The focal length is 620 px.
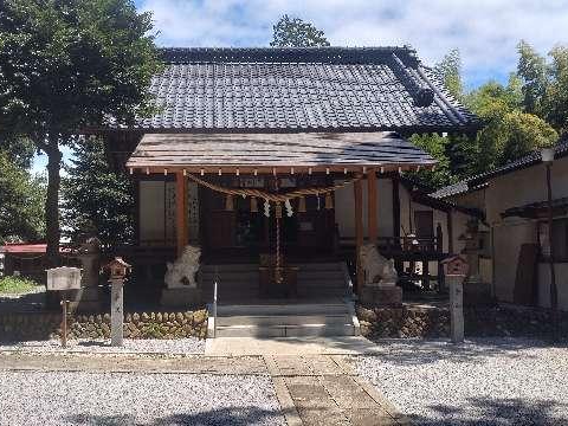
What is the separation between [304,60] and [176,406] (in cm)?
1615

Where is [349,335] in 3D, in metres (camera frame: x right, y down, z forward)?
(1.21, 2.27, 11.62)

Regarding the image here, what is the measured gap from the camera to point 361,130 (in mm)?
16433

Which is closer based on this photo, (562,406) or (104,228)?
(562,406)

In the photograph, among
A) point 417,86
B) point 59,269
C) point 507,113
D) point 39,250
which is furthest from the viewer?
point 39,250

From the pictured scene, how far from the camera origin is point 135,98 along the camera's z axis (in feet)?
43.5

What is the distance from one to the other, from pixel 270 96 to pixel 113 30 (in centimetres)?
642

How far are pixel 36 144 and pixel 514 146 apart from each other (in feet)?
60.6

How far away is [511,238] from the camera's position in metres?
16.6

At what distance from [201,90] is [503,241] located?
9566 mm

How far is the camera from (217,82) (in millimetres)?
19305

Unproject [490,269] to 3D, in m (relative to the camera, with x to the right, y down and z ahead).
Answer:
(6.01, 1.64, 18.55)

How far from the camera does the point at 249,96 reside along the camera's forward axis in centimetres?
1838

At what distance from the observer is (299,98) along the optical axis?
1829cm

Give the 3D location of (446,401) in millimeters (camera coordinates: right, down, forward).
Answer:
(1829, 2127, 7139)

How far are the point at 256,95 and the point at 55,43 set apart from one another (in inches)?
299

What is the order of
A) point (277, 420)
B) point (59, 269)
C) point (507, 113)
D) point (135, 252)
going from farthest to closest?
point (507, 113) > point (135, 252) > point (59, 269) > point (277, 420)

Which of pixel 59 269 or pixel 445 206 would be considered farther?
pixel 445 206

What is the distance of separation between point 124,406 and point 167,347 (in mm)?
3923

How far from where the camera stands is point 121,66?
12740 mm

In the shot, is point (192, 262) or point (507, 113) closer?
point (192, 262)

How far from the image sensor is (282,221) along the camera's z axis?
53.6 ft

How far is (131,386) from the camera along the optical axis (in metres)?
7.77
